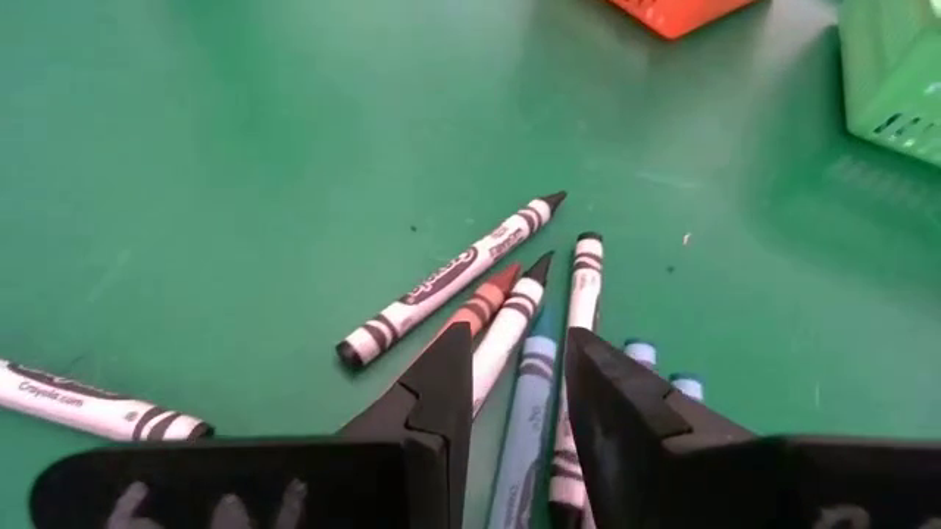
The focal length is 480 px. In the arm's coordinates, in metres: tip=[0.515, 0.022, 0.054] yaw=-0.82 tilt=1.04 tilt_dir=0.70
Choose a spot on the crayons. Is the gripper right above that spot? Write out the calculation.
Crayons: pixel (506, 318)
Spot straight below the gripper: (508, 387)
Error right in the image ≈ 0.000 m
Error up in the image ≈ 0.019 m
Image right, in the arm's axes = (cos(yaw), sin(yaw)) = (cos(-0.82), sin(-0.82)) = (0.682, -0.731)
Image up, in the arm's axes = (-sin(yaw), cos(yaw)) = (0.731, 0.682)
Move = error right × image right + error up × image up = 0.000 × (0.682, -0.731) + 0.019 × (0.731, 0.682) = (0.014, 0.013) m
Goal = tip + move = (0.515, 0.022) + (0.014, 0.013) = (0.529, 0.035) m
Length of the move = √(0.014² + 0.013²) = 0.019 m
Lined up (within 0.02 m)? 0.019 < 0.02, so yes
